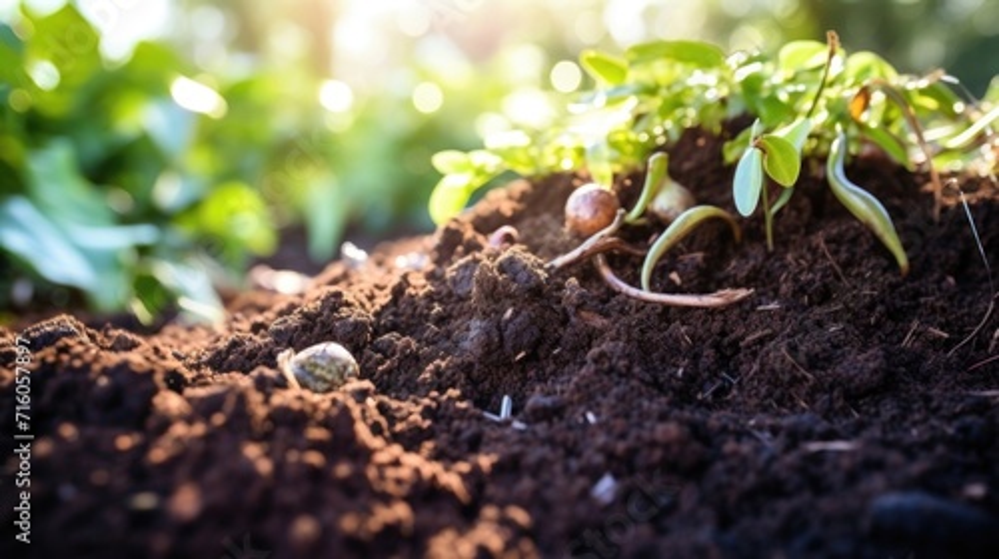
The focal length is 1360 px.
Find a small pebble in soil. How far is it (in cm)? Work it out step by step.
Pixel: (318, 366)
Endpoints: (278, 366), (358, 368)
Span in pixels = √((358 − 278)² + (368 − 366)²) = 80 px
Real span ≈ 2.7 cm
Depth = focal length × real span ÷ span in pixels = 1360 × 2.7 ÷ 80 = 45.9 cm
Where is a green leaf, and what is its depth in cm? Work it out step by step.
Pixel: (864, 202)
Endpoints: (830, 148), (908, 272)
Span in pixels = √((908 − 830)² + (272 − 148)²) = 146 px
Real span ≈ 5.4 cm
Depth = focal length × real span ÷ span in pixels = 1360 × 5.4 ÷ 146 = 50.3 cm
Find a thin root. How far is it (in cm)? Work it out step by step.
Pixel: (670, 298)
Endpoints: (600, 274), (748, 296)
Span in pixels = √((748 − 600)² + (296 − 274)²) = 150 px
Real span ≈ 5.4 cm
Depth = focal length × real span ÷ span in pixels = 1360 × 5.4 ÷ 150 = 49.0 cm
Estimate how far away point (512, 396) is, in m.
0.464
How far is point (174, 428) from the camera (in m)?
0.402
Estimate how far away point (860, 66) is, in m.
0.536
